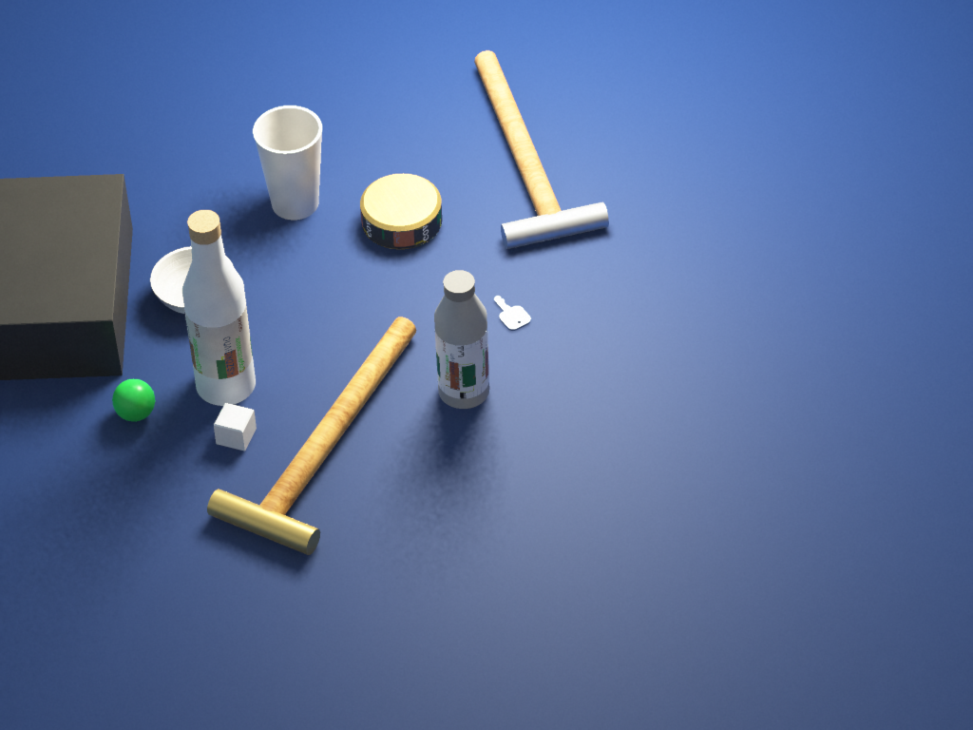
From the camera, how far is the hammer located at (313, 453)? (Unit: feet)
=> 9.4
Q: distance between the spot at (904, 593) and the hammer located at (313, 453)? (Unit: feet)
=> 1.9
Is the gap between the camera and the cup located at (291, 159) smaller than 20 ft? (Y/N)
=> Y
